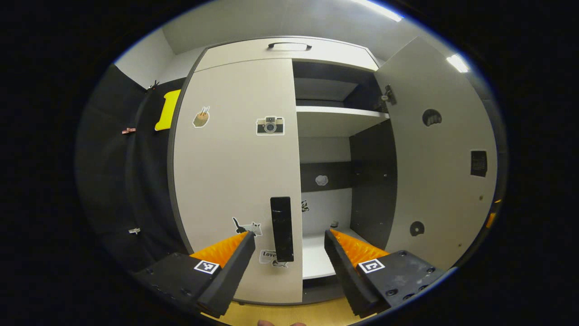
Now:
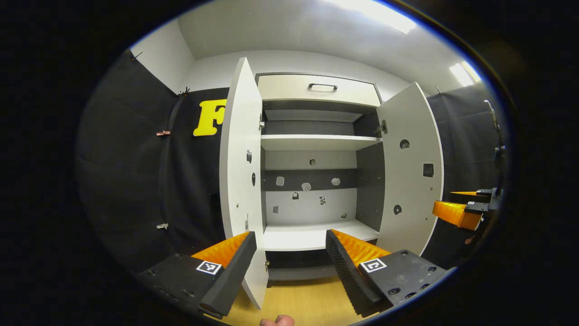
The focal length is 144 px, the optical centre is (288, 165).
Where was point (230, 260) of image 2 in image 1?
on the gripper
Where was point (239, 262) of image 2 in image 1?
on the gripper
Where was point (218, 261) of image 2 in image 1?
on the gripper
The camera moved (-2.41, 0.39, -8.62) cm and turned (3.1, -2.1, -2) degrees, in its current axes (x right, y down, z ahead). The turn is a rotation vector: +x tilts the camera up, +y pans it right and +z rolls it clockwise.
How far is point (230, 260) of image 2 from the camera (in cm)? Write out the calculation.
Match in image 1: it moves with the camera, so can't triangulate
Depth ≈ 8.2 cm
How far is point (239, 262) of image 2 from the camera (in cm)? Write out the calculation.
Match in image 1: it moves with the camera, so can't triangulate
Depth ≈ 8.5 cm
